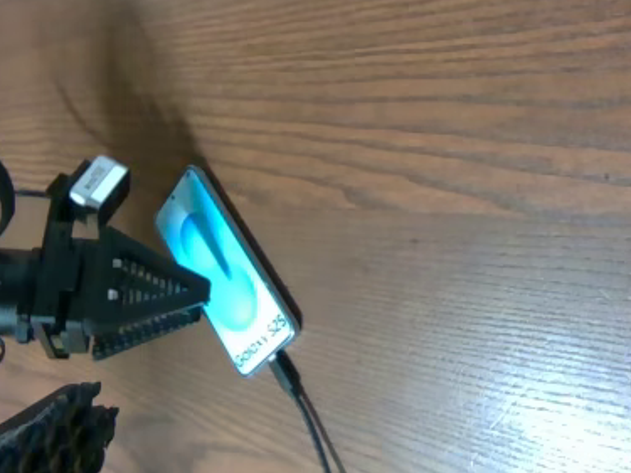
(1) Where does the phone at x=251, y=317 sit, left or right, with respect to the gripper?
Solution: left
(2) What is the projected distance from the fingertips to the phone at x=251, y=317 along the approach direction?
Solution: 23.9cm
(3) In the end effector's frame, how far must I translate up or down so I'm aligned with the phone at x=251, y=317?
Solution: down: 14.9cm
